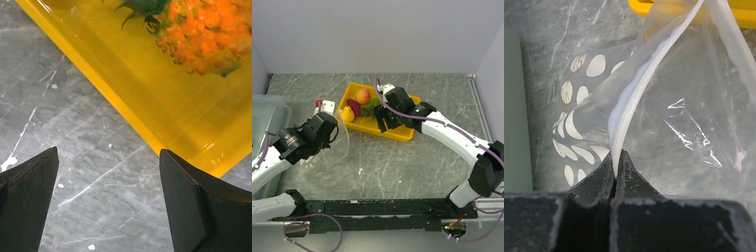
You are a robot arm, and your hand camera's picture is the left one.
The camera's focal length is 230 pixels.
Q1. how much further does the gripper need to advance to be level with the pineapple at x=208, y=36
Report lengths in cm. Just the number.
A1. 11.0

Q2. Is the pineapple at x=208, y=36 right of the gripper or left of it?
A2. right

